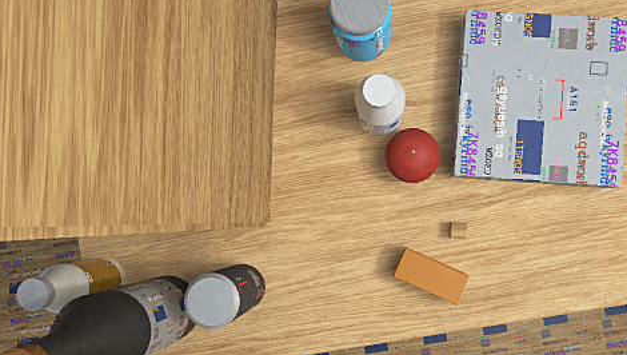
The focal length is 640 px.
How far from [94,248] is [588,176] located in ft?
1.83

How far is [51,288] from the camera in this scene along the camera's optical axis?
601mm

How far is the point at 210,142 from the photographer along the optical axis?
0.48 m

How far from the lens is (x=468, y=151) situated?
671 millimetres

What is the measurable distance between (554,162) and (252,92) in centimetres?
32.0

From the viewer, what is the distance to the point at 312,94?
73.3 centimetres

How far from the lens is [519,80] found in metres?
0.67

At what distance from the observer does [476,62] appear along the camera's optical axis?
676mm

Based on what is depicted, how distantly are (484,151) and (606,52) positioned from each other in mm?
162

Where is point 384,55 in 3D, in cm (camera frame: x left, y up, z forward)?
(-8.2, 13.8, 72.6)

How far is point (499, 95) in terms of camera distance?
2.202ft

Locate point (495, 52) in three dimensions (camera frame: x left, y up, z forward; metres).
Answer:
(-0.194, 0.132, 0.675)

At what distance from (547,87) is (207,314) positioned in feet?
1.37

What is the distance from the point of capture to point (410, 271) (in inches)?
26.54

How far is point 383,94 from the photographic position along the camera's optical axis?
0.59 metres

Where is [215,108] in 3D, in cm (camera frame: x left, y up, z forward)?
(7.5, 5.3, 49.6)
